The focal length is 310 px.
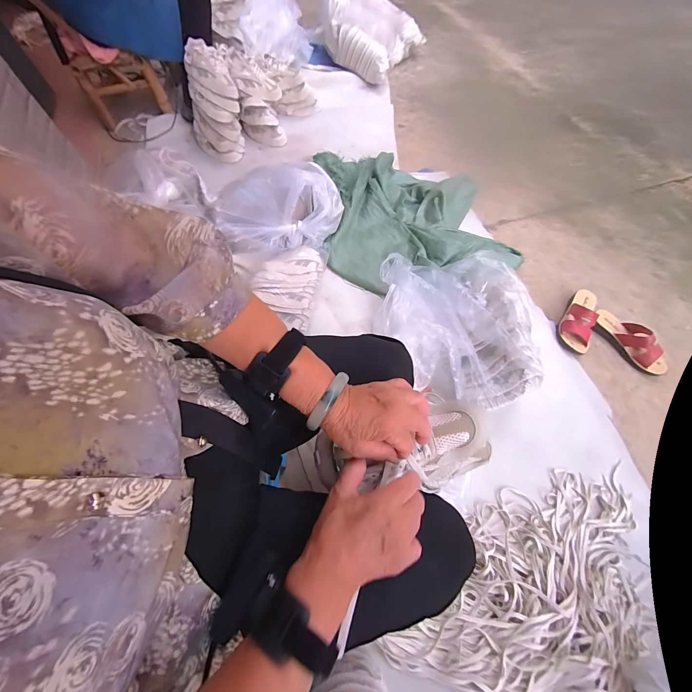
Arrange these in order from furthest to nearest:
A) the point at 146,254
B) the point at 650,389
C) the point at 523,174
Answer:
the point at 523,174 → the point at 650,389 → the point at 146,254

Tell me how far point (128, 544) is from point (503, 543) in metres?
0.752

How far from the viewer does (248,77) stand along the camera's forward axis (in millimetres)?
1185

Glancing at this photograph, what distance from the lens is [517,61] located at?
1.837 m

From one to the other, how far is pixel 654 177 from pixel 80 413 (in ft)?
6.736

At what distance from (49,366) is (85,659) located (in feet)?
0.461

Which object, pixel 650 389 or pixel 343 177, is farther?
pixel 343 177

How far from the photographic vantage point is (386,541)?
26.7 centimetres

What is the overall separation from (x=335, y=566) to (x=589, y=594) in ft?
2.279

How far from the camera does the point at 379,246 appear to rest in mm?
1047

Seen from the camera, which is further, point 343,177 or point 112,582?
point 343,177

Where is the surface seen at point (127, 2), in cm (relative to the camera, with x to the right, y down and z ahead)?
(-70.2, -110.2, 100.2)

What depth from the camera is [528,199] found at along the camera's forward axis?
4.006 ft

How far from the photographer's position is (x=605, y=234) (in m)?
1.159

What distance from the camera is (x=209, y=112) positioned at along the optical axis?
3.679ft

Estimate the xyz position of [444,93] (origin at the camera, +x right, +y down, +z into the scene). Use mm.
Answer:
(506, -1296, 1599)

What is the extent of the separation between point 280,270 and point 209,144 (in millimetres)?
801

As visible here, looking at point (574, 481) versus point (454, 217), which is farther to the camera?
point (454, 217)

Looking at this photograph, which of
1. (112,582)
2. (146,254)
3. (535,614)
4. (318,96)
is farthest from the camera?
(318,96)

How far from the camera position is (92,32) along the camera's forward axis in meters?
1.071

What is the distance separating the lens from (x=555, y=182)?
1274 mm

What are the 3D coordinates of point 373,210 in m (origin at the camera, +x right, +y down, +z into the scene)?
(0.096, -0.480, 1.103)

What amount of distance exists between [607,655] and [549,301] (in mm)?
838
